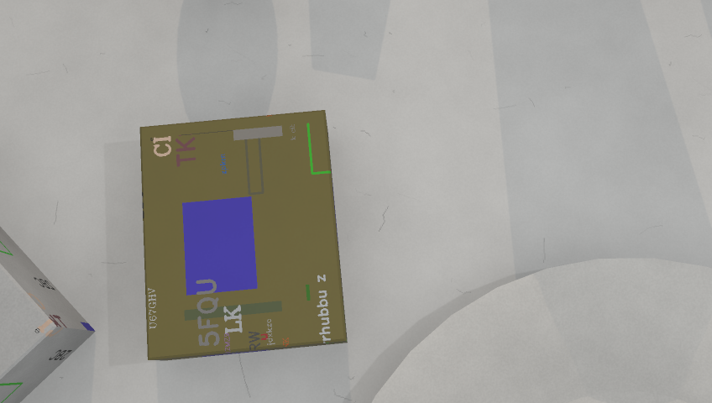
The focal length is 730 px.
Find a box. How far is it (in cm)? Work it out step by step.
Pixel: (240, 237)
Edges: (226, 119), (247, 352)
Apparent span = sqrt((247 - 226)^2 + (352 - 119)^2) = 234 px
True span ≈ 8.8 cm
Distance from the camera = focal length * true span / apparent span = 730 * 8.8 / 234 = 27.5 cm
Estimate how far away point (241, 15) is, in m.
0.32
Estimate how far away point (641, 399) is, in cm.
28.1
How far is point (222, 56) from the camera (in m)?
0.32
